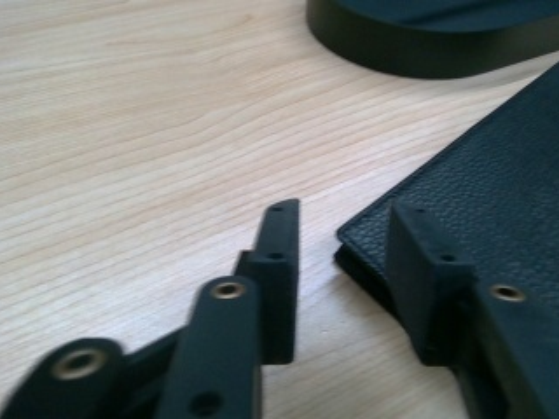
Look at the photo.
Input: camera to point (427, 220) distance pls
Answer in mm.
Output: 88 millimetres
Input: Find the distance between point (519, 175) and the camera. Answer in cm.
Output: 15.9 centimetres
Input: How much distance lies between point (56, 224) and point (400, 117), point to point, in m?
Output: 0.172 metres
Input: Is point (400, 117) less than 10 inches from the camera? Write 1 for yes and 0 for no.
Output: 1
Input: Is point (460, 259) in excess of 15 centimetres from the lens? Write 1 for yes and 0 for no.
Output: 0
